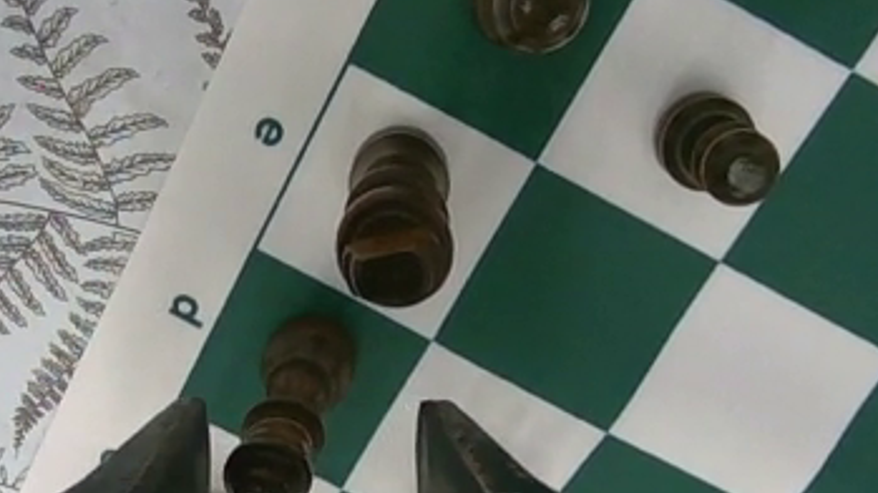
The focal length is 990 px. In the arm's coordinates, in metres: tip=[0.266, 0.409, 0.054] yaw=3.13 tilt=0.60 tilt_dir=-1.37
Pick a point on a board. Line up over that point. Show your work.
Board: at (587, 293)
Where the gripper would land: (313, 409)
Gap right in the picture ~ 0.045 m
Gap up in the picture ~ 0.012 m
Picture right, in the arm's axes = (cos(yaw), sin(yaw)) = (cos(3.13), sin(3.13)) = (-1.000, 0.012)
Picture up, in the arm's axes = (-sin(yaw), cos(yaw)) = (-0.012, -1.000)
Move = gap right * picture right + gap up * picture up = 0.045 * (-1.000, 0.012) + 0.012 * (-0.012, -1.000) = (-0.045, -0.011) m
Goal = tip + move = (0.266, 0.409) + (-0.045, -0.011) = (0.221, 0.398) m
Length of the move = sqrt((-0.045)**2 + (-0.011)**2) = 0.046 m
Lined up to begin with (within 0.02 m)? 0.046 >= 0.02, so no
